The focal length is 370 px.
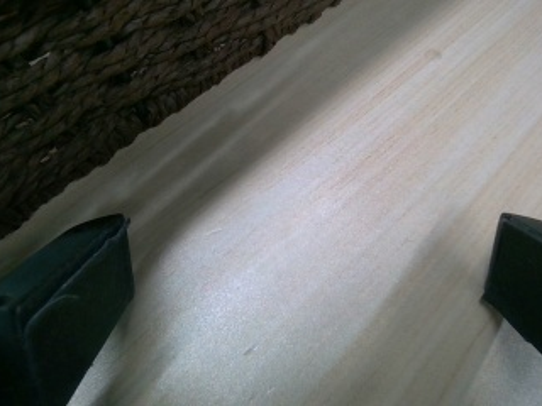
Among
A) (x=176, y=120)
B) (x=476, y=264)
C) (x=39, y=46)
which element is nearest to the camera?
(x=39, y=46)

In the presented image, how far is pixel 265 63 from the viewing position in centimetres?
13.3

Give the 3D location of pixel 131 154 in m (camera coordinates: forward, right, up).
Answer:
(0.115, -0.044, 0.015)

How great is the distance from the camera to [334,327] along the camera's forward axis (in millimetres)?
93

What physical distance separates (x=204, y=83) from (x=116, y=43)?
3.6 cm

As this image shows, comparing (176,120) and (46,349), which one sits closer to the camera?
(46,349)

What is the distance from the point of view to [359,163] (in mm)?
114

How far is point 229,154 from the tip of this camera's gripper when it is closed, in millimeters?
32

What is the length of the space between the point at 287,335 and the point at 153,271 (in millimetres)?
39

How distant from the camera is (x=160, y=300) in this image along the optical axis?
0.095 meters

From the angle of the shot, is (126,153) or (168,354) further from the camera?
(126,153)

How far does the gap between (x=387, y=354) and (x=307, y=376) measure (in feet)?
0.067

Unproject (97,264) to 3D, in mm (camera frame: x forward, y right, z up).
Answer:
(71, -33, -12)

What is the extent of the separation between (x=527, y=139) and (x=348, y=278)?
0.256 ft

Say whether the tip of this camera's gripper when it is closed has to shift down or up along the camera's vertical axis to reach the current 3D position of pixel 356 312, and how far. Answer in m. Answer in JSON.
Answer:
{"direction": "down", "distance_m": 0.021}

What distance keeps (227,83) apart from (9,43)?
6.7 centimetres

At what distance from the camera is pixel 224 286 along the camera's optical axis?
9.7 cm

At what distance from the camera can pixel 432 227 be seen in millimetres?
105

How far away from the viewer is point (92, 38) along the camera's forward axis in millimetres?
84

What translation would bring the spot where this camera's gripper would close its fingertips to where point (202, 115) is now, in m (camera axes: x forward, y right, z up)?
(0.008, -0.033, 0.036)

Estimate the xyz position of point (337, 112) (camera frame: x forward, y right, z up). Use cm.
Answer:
(12.3, 2.2, 3.0)

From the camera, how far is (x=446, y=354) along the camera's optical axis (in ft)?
0.295

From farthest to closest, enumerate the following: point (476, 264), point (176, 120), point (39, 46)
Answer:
point (176, 120) > point (476, 264) > point (39, 46)

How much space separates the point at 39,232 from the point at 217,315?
0.056 m

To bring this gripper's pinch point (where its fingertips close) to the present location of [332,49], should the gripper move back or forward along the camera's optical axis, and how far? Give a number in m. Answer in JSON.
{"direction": "forward", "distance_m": 0.023}

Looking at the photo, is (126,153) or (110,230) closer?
(110,230)

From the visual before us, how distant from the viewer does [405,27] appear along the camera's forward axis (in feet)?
0.466
